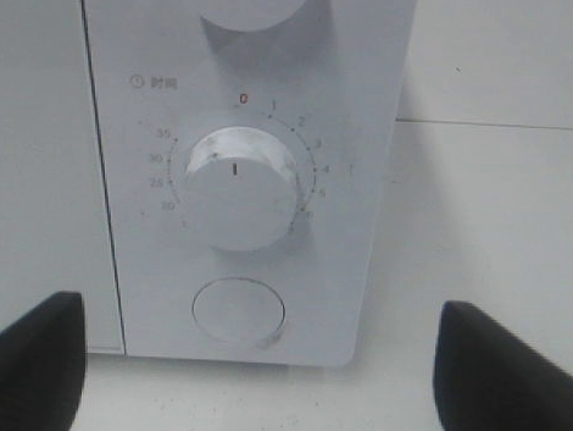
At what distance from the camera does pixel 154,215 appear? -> Roughly 0.211m.
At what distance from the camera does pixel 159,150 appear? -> Roughly 0.196m.
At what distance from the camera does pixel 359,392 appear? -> Roughly 0.265m.
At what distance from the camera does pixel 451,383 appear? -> Roughly 0.116m.
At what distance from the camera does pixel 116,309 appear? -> Roughly 0.238m.
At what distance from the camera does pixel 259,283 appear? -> Roughly 0.229m.
